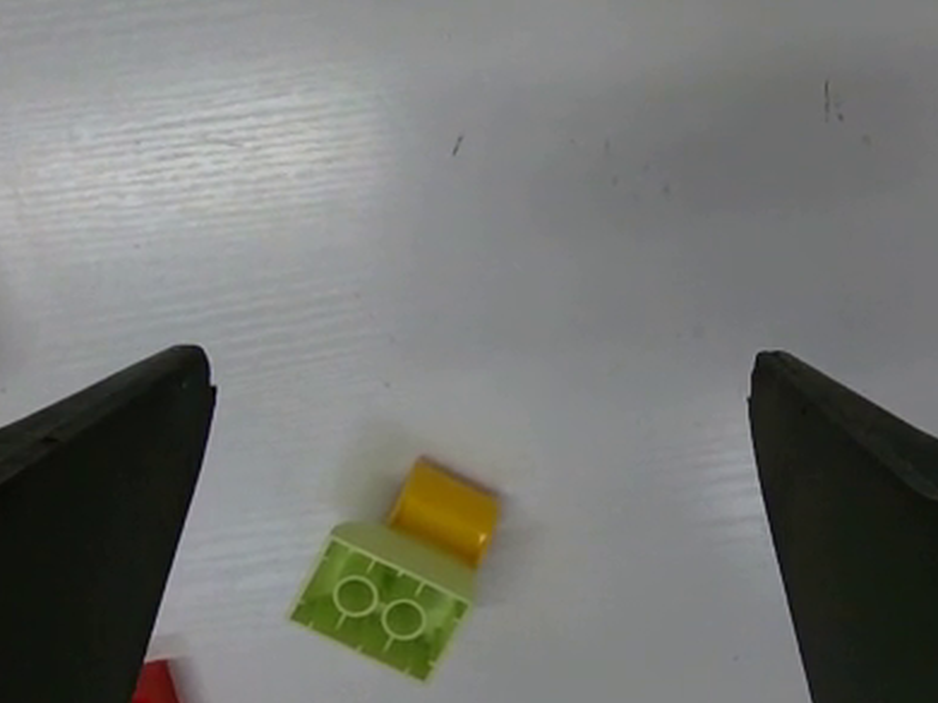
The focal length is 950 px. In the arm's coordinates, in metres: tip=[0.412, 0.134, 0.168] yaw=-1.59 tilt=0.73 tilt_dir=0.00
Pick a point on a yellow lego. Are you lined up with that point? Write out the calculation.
Yellow lego: pixel (440, 509)
Spot straight below the gripper: (505, 241)
Gap right in the picture ≈ -0.019 m
Gap up in the picture ≈ -0.083 m
Picture right, in the arm's axes = (cos(yaw), sin(yaw)) = (cos(-1.59), sin(-1.59)) = (-0.019, -1.000)
Picture up, in the arm's axes = (-sin(yaw), cos(yaw)) = (1.000, -0.019)
Move = gap right × picture right + gap up × picture up = -0.019 × (-0.019, -1.000) + (-0.083) × (1.000, -0.019) = (-0.083, 0.021) m
New position = tip + move = (0.412, 0.134) + (-0.083, 0.021) = (0.329, 0.155) m
Length of the move = √((-0.083)² + 0.021²) = 0.086 m
Lined up (within 0.02 m)? 0.086 ≥ 0.02, so no
